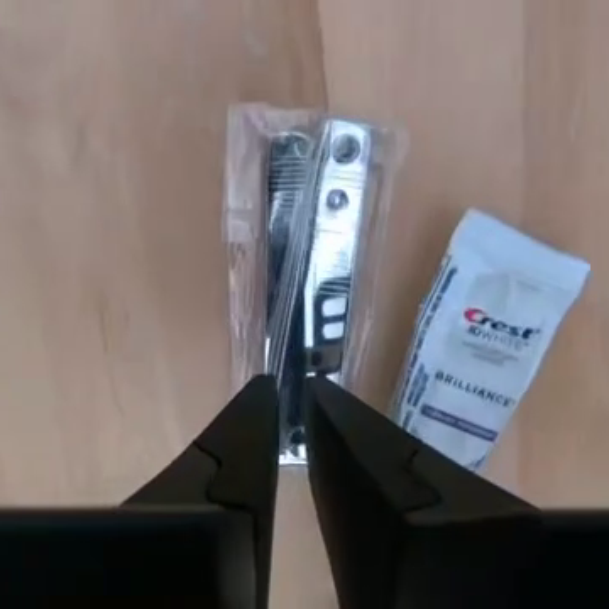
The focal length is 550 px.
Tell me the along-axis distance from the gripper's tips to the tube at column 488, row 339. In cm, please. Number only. 2.2
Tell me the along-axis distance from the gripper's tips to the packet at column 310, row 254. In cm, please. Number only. 2.5
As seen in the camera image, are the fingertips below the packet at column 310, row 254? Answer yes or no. Yes
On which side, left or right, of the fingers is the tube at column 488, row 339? right
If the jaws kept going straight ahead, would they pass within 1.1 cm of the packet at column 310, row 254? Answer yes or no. No
